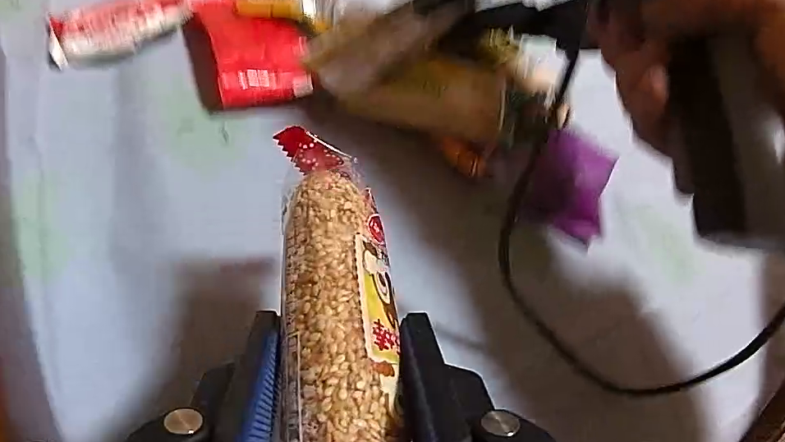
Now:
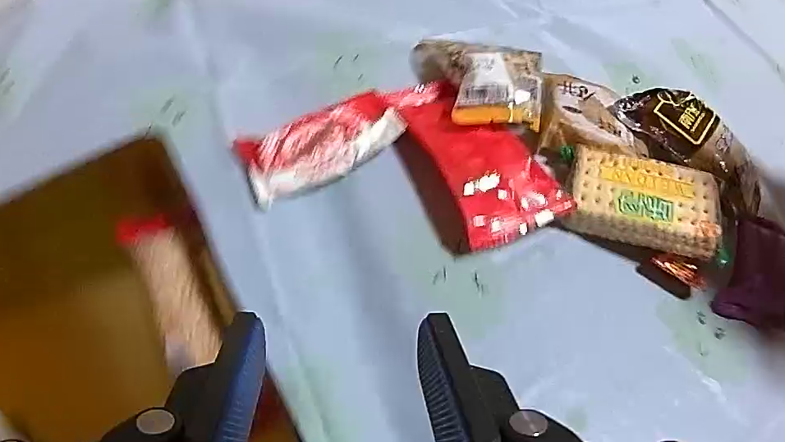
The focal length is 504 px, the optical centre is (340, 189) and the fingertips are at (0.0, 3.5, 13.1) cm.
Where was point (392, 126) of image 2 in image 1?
[181, 12]
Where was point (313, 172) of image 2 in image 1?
[103, 40]
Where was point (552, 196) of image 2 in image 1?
[314, 72]
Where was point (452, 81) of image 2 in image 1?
out of view
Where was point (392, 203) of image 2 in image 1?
[167, 71]
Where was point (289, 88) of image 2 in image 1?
out of view
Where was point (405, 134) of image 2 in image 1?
[192, 19]
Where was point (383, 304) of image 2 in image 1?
[129, 146]
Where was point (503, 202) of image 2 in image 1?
[262, 71]
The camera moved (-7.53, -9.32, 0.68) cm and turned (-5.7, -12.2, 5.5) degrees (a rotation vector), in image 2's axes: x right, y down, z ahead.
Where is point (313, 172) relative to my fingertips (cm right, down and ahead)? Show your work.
Same point in image 1: (103, 40)
Lens distortion: too large to triangulate
Depth by eye ≈ 27.0 cm
Right of the camera = (x − centre x) × depth ÷ focal length = (313 − 340) × 27.0 ÷ 504 = -1.4 cm
Down from the camera = (y − centre y) × depth ÷ focal length = (172 − 189) × 27.0 ÷ 504 = -0.9 cm
Offset = (right, down, depth) − fingertips = (-1.4, -0.9, 27.0) − (0.0, 3.5, 13.1) = (-1.4, -4.4, 13.9) cm
Between the fingers? no
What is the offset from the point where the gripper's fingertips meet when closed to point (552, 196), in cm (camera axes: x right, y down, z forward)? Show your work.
Same point in image 1: (314, 72)
Lens distortion: small
Without the rotation = (314, 72) rotated by (5.7, 12.2, -5.5) degrees = (409, 14)
Parallax in y = 14 − 196 = -182 px
Pixels from centre = 14 − 189 = -175 px
Depth = (focal length × move down − pixels from centre × move ahead) ÷ parallax = (504 × (-9.32) − (-175) × 0.68) ÷ (-182) = (-4697.28 − (-119)) ÷ (-182) = -4578.28 ÷ (-182) = 25.2 cm
Right of the camera ≈ 11.3 cm
Down from the camera ≈ 0.4 cm
Offset = (right, down, depth) − fingertips = (11.3, 0.4, 25.2) − (0.0, 3.5, 13.1) = (11.3, -3.1, 12.1) cm
Between the fingers? no
